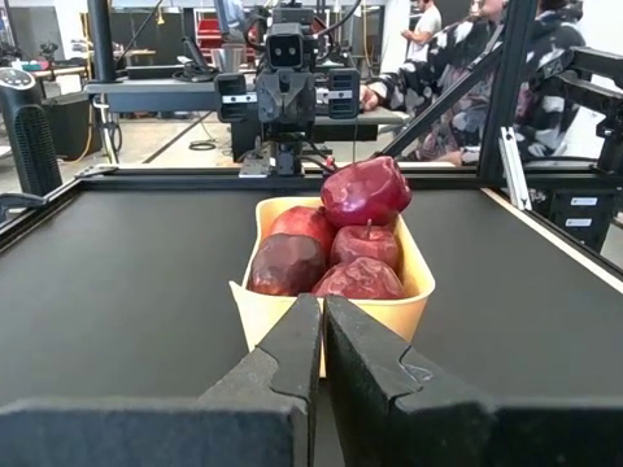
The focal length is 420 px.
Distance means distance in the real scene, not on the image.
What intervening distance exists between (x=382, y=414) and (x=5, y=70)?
1798mm

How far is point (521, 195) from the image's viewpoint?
68.3 centimetres

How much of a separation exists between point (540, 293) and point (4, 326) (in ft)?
1.742

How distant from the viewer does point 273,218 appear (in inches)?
17.43

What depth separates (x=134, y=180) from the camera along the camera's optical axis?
73.5 centimetres

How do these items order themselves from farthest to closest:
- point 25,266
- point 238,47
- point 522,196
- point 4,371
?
point 238,47 > point 522,196 > point 25,266 > point 4,371

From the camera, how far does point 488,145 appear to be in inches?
29.34

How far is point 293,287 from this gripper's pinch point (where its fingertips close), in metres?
0.216

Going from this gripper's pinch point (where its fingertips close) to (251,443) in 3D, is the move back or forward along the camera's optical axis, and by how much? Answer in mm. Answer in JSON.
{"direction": "back", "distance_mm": 76}

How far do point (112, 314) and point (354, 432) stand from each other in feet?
1.240

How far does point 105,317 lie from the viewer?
0.387 meters

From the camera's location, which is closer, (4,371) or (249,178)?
(4,371)

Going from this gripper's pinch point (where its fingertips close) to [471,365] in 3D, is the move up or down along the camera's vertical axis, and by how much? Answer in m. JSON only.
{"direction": "down", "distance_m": 0.087}

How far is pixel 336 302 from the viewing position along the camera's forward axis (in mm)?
98

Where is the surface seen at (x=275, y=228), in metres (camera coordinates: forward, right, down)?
(0.409, -0.036, -0.004)

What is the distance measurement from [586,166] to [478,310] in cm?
56.7

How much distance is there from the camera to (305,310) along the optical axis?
9.2 cm

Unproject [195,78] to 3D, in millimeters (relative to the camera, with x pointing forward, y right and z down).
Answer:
(1055, -298, -396)

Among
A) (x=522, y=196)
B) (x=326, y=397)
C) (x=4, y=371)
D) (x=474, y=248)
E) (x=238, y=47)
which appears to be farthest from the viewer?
(x=238, y=47)

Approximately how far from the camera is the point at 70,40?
4522mm

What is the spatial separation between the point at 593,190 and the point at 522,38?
0.303 meters

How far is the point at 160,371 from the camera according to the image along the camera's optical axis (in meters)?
0.326

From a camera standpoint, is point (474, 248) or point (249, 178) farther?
point (249, 178)

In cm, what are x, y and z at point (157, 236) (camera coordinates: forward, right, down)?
(55.5, -20.9, 0.4)

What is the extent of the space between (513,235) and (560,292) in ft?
0.473

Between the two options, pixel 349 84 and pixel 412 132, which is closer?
pixel 349 84

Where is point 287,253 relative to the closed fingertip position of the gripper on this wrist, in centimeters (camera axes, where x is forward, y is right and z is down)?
(23.5, -2.3, -0.4)
